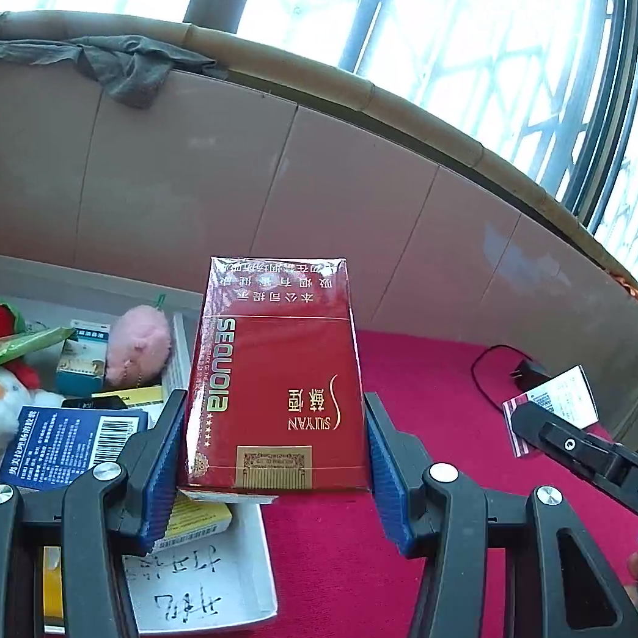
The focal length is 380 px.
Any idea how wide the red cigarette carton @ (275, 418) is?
Close to 2.0 in.
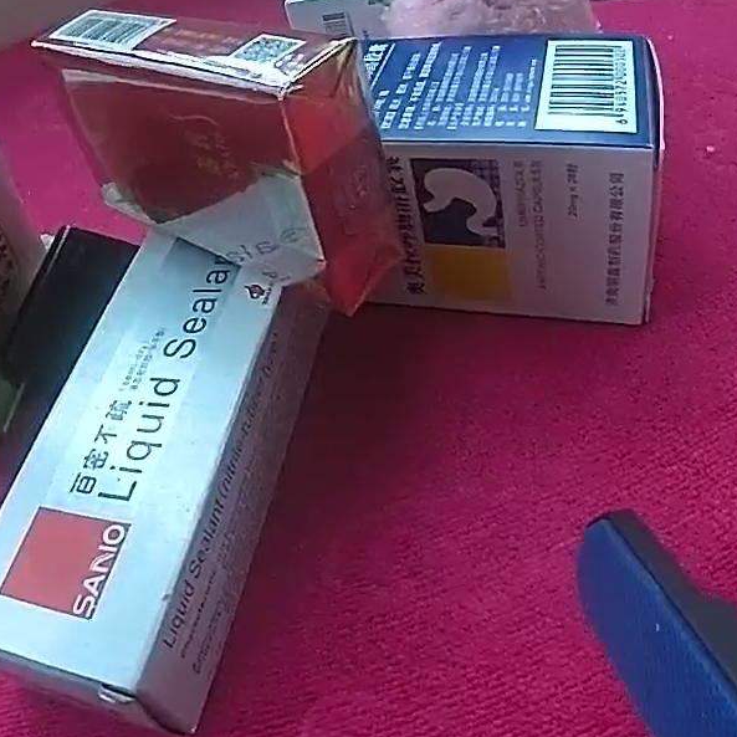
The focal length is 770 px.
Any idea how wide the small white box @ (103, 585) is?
Close to 2.0 in.
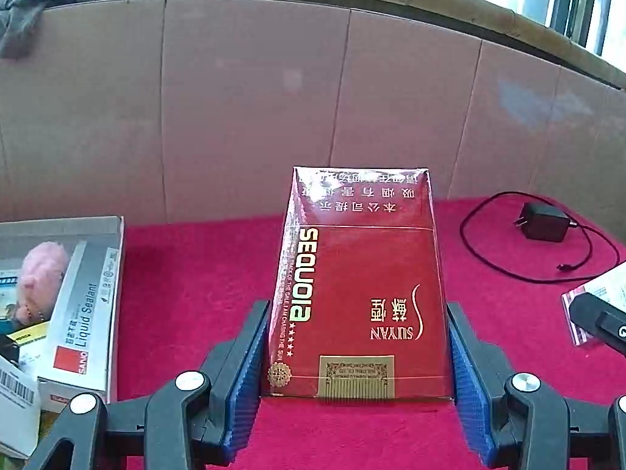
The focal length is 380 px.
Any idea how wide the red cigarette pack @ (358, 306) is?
Close to 1.9 in.
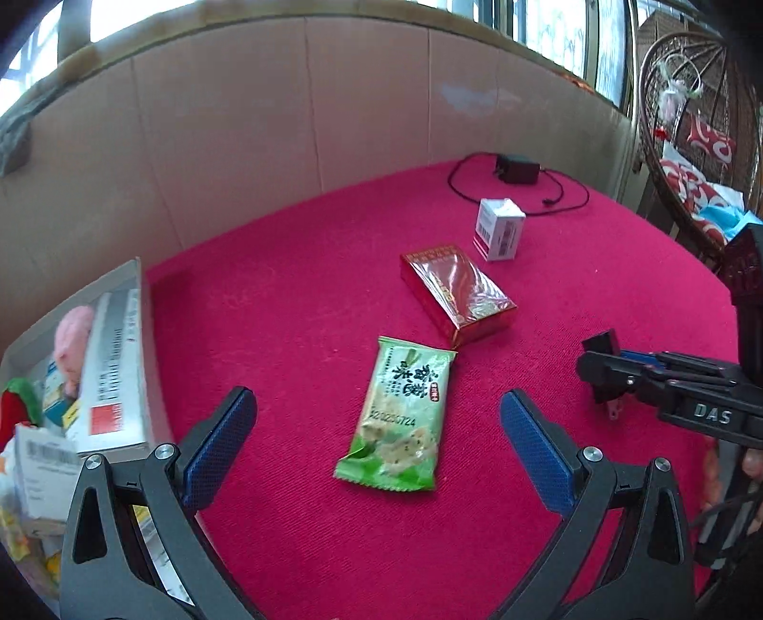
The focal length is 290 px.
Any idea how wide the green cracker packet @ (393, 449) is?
Close to 1.7 in.
